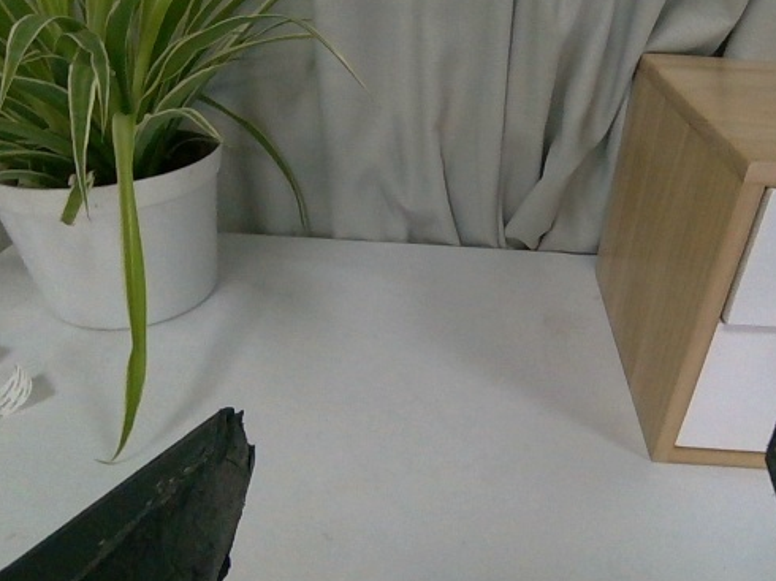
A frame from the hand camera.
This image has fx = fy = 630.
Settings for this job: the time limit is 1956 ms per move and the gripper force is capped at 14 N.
Should the hand be moved left or right to match up with the white pot located at (103, 236)?
left

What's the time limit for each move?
The time limit is 1956 ms per move.

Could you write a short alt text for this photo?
A leafy potted plant and a small wooden cabinet stand on a white surface in front of a pale curtain.

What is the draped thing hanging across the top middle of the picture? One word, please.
Curtain

How far is the white pot located at (103, 236) in front of your fingers, counting only the gripper's forward direction, in millimetres?
335 mm

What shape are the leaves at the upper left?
Long, narrow and pointed

